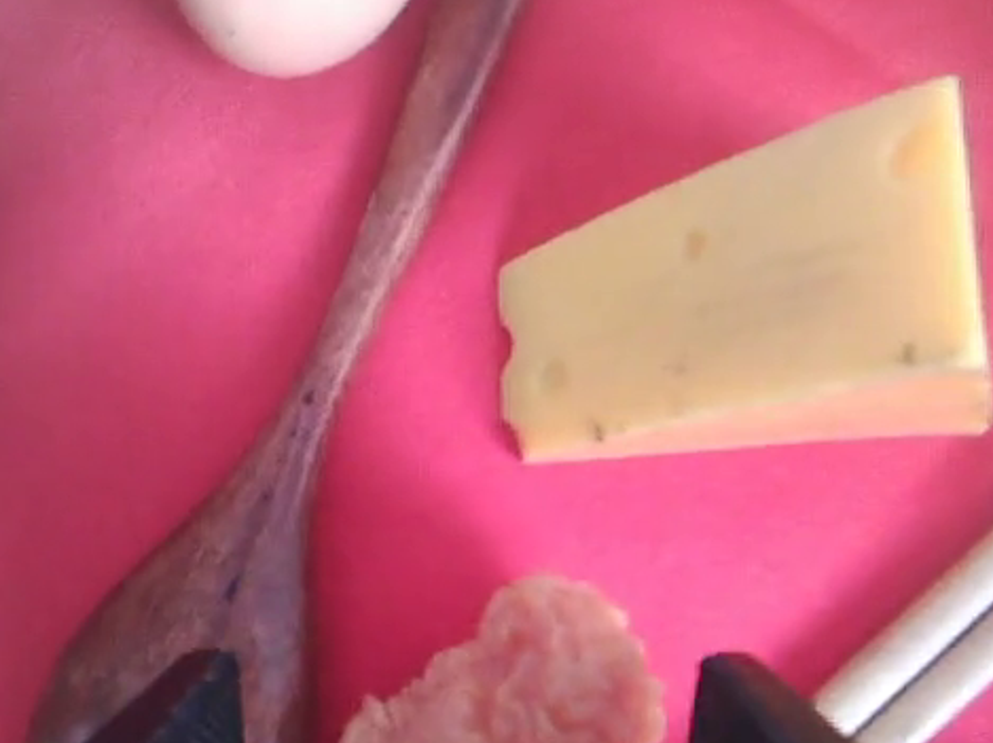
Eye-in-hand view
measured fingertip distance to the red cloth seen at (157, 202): 105 millimetres.
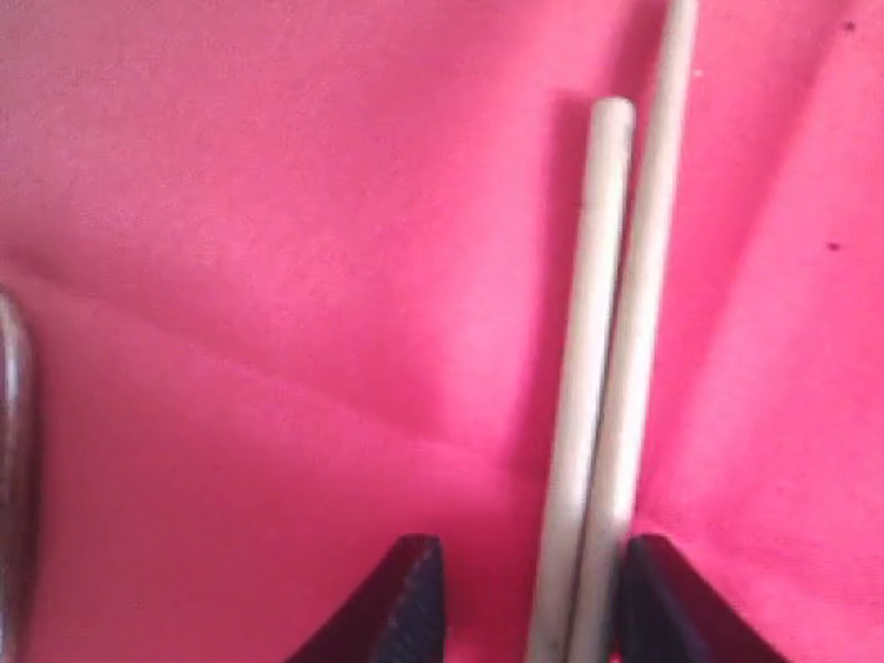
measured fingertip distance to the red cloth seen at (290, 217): 71 millimetres.
